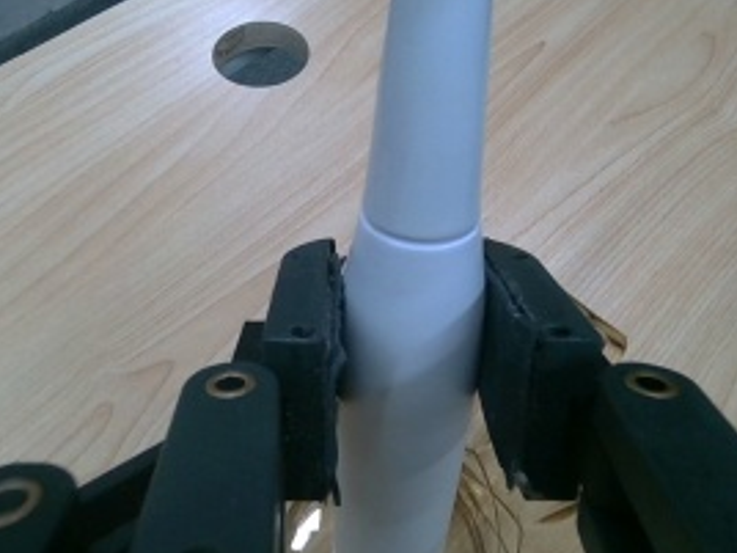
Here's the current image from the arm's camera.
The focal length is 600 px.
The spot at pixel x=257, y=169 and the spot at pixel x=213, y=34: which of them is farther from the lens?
I'd go with the spot at pixel x=213, y=34.
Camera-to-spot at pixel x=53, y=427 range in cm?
Depth: 20.4 centimetres.
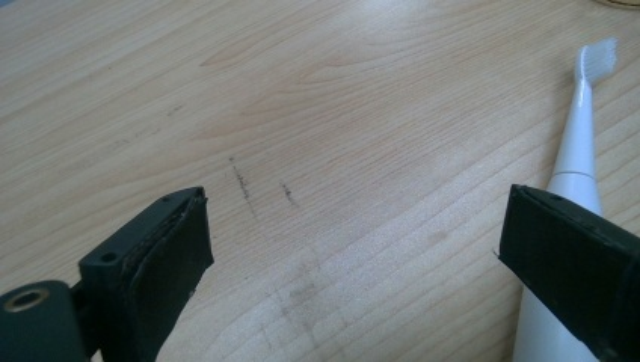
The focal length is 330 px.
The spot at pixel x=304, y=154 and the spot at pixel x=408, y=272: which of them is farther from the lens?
I'd go with the spot at pixel x=304, y=154.
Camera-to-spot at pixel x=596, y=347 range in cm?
Depth: 6.7 centimetres.
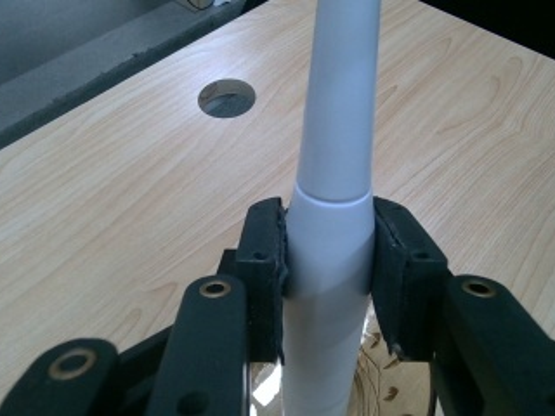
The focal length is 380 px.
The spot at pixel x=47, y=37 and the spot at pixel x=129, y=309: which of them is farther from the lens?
I'd go with the spot at pixel x=47, y=37.
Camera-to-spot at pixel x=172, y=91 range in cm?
Depth: 33.1 centimetres.
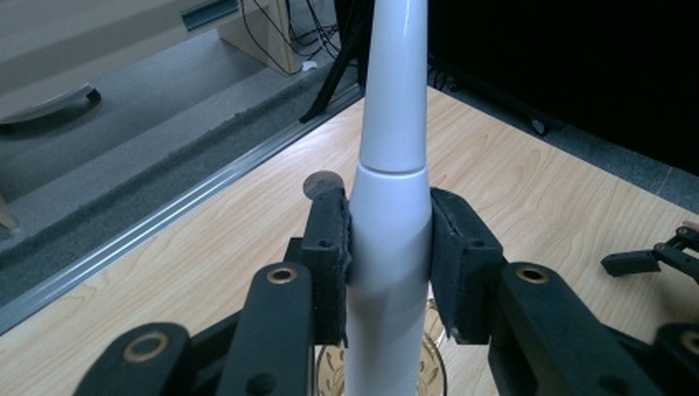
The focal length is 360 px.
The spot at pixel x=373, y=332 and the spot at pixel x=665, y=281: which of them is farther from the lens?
I'd go with the spot at pixel x=665, y=281.
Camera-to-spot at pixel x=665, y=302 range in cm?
Depth: 32.9 centimetres.
